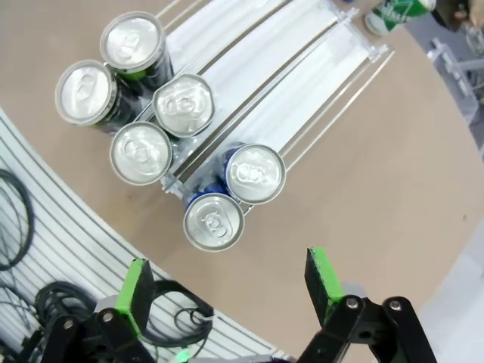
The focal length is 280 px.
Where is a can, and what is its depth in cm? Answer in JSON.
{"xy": [141, 154], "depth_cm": 21.1}
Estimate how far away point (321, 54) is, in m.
0.362
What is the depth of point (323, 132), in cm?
38.3
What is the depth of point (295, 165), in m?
0.381
